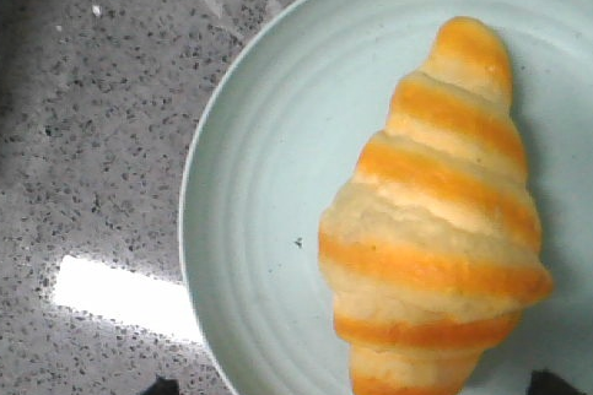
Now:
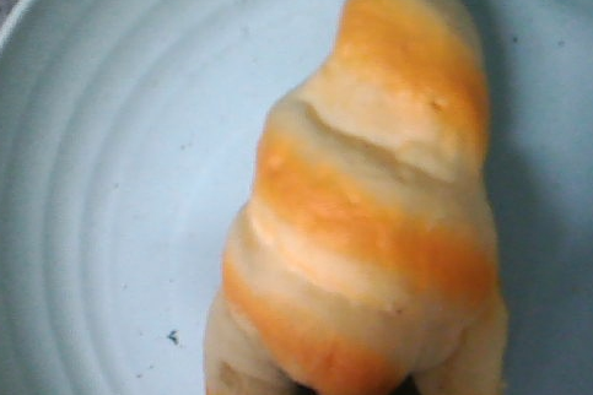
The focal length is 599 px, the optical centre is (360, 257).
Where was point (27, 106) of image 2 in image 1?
[245, 85]
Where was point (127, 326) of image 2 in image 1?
[269, 234]
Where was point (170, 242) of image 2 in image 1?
[307, 179]
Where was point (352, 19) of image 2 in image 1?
[441, 43]
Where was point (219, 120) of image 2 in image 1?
[350, 106]
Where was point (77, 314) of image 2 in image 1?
[239, 223]
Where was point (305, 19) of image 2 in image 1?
[408, 52]
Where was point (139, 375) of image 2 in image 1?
[271, 270]
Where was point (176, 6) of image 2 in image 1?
[337, 41]
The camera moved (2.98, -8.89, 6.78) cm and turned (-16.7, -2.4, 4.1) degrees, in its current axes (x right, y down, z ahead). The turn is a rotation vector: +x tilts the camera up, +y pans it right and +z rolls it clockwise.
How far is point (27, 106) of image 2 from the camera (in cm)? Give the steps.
Match in image 1: (245, 85)
Lens distortion: small
Corrected for the turn = (245, 85) rotated by (16.7, 2.4, -4.1) degrees = (237, -116)
Disparity in y = -116 - 106 = -222 px
Pixels from centre = -116 - 257 = -373 px
Depth = (focal length · move down - pixels from centre · move ahead) / disparity = (599 · (-8.89) - (-373) · 6.78) / (-222) = (-5325.11 - (-2528.94)) / (-222) = -2796.17 / (-222) = 12.6 cm
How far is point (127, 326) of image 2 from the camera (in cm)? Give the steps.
Match in image 1: (269, 234)
Lens distortion: small
Corrected for the turn = (269, 234) rotated by (16.7, 2.4, -4.1) degrees = (282, 59)
Disparity in y = 59 - 326 = -267 px
Pixels from centre = 59 - 257 = -198 px
Depth = (focal length · move down - pixels from centre · move ahead) / disparity = (599 · (-8.89) - (-198) · 6.78) / (-267) = (-5325.11 - (-1342.44)) / (-267) = -3982.67 / (-267) = 14.9 cm
